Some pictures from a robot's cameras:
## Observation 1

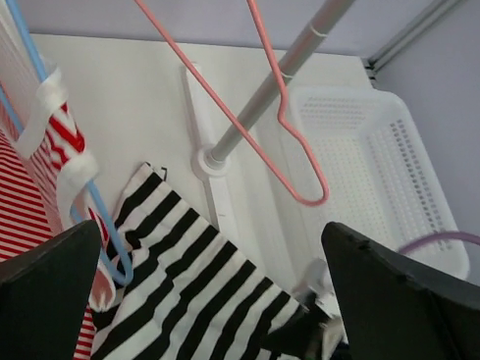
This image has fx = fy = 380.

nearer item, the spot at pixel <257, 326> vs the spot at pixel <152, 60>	the spot at pixel <257, 326>
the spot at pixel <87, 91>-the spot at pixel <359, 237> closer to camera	the spot at pixel <359, 237>
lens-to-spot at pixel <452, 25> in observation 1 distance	79.8 cm
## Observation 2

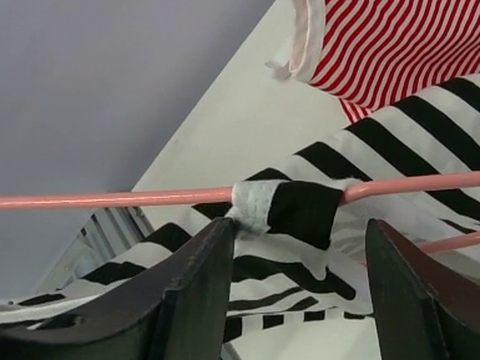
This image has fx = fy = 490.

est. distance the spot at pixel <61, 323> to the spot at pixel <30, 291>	89.6 cm
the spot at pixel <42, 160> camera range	78.6 cm
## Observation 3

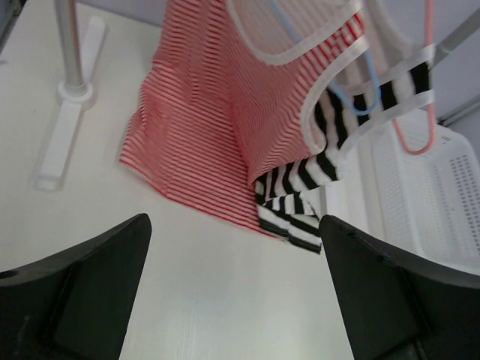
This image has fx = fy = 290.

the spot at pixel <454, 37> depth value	38.8 cm
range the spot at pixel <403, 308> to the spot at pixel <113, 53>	65.9 cm
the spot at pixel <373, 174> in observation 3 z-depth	71.2 cm
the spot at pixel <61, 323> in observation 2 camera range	7.8 cm
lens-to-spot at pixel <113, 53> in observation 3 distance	58.4 cm
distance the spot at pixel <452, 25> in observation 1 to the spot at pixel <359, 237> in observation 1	84.9 cm
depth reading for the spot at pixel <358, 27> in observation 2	34.5 cm
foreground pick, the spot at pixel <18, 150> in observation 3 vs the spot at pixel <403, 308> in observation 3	the spot at pixel <403, 308> in observation 3
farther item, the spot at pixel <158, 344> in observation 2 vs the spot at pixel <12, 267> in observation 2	the spot at pixel <12, 267> in observation 2
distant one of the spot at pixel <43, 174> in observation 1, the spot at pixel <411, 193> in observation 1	the spot at pixel <411, 193> in observation 1
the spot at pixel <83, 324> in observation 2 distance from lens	7.6 cm
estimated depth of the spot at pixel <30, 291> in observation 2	89.4 cm
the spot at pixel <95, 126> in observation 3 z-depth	51.2 cm
